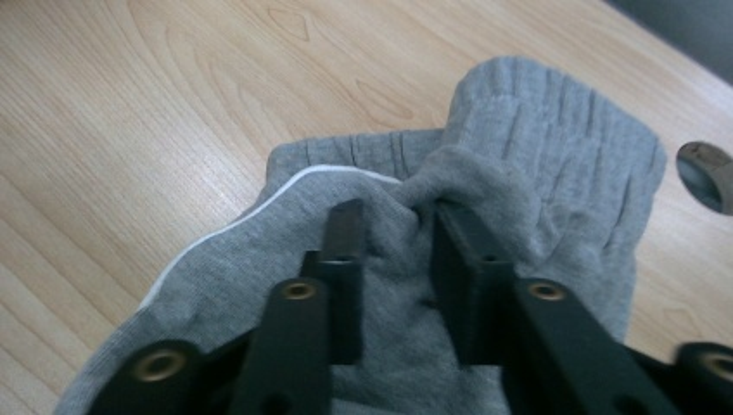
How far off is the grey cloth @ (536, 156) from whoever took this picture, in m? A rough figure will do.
0.12 m.
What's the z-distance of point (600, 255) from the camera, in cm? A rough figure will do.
Looks like 12 cm.
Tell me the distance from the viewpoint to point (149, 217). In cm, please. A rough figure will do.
I'd say 16 cm.
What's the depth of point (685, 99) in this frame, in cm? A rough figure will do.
25 cm.
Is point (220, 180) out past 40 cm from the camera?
No.
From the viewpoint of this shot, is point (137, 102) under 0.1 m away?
No.
